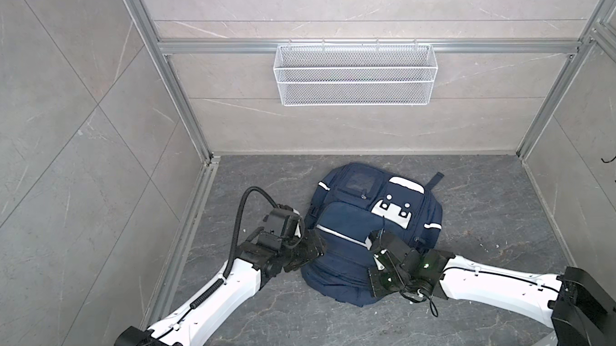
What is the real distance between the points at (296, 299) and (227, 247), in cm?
27.1
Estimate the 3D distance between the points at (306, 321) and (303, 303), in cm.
4.6
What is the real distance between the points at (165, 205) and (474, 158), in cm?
105.9
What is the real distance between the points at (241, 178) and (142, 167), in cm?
32.0
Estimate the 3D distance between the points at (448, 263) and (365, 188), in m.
0.47
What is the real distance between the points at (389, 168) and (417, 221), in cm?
29.6
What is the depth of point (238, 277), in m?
0.55
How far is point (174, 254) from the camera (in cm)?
102.8
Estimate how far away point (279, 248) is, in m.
0.65
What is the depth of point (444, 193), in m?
1.12
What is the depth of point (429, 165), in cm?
120.2
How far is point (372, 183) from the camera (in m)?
1.06
